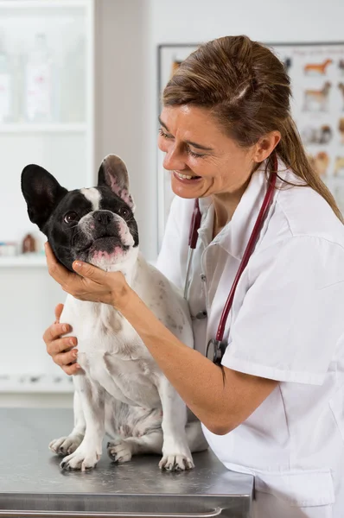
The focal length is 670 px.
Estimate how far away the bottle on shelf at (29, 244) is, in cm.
265.8
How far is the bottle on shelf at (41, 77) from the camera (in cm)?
254.5
